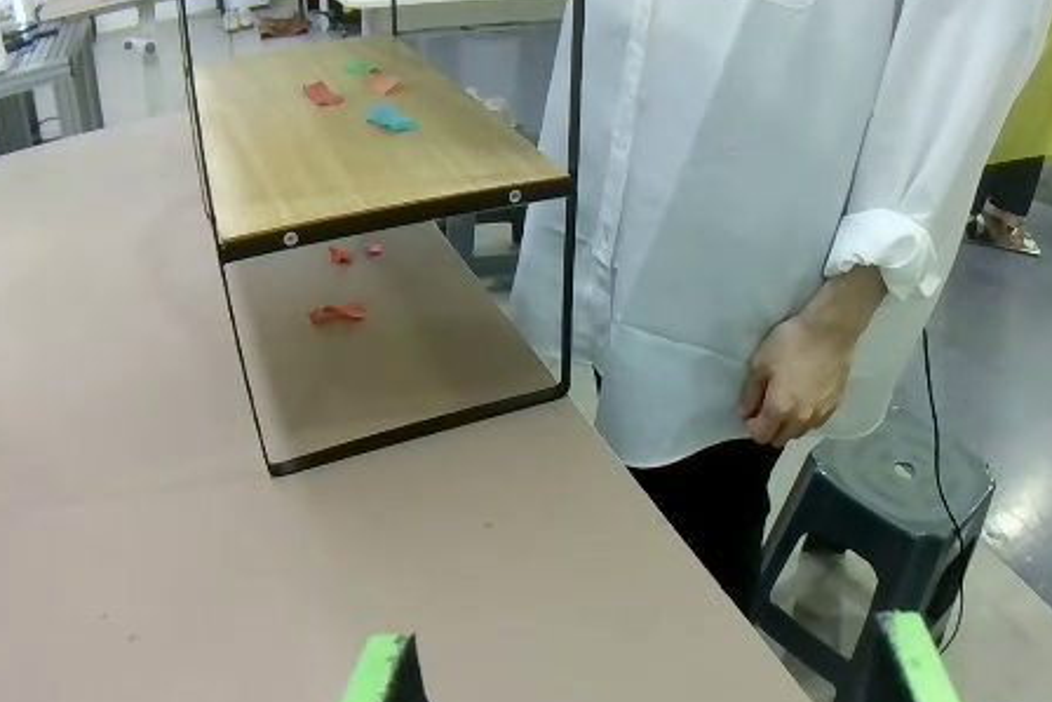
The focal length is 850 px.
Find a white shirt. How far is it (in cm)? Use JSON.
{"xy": [823, 5], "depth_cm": 55.0}
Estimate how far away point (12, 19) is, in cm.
195.4
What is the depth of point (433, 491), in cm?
50.5
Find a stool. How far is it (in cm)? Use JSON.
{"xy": [862, 496], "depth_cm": 123.2}
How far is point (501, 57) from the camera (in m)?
3.974
